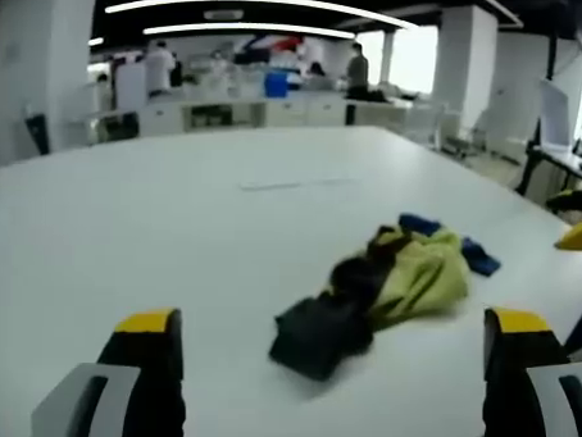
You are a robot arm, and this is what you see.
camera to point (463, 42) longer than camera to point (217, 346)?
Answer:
yes
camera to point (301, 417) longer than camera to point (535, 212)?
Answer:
no
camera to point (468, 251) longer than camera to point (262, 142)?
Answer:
no
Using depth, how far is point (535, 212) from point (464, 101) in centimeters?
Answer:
402.3 cm
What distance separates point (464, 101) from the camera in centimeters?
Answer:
340.5 cm
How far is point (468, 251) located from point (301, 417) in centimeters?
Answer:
32.9 cm
